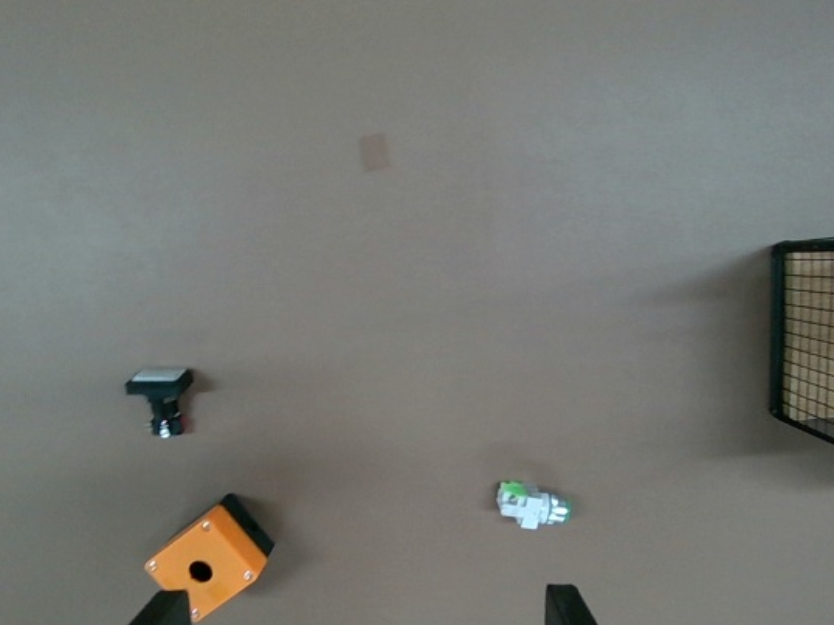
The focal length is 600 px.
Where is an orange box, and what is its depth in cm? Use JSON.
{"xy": [213, 560], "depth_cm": 52.6}
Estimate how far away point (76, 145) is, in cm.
52.3
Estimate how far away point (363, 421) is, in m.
0.563
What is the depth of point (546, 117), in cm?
50.8
